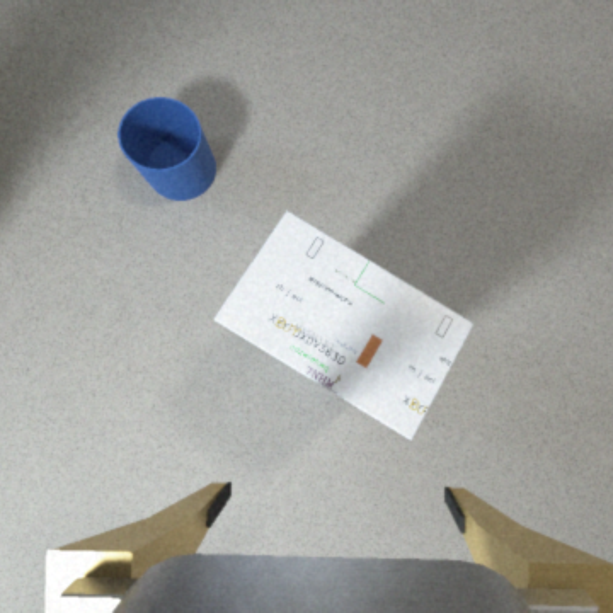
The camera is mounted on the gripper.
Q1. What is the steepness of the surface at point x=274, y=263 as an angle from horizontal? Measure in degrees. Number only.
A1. 0

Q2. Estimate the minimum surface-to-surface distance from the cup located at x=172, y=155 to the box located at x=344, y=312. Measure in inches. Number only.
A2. 6.0

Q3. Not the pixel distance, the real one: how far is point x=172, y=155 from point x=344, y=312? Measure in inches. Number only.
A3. 13.8

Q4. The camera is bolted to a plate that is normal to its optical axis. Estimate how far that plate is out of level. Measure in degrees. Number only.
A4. 9

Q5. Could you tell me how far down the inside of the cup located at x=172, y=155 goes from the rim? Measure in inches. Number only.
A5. 2.5

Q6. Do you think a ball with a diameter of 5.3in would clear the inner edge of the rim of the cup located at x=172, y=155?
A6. no

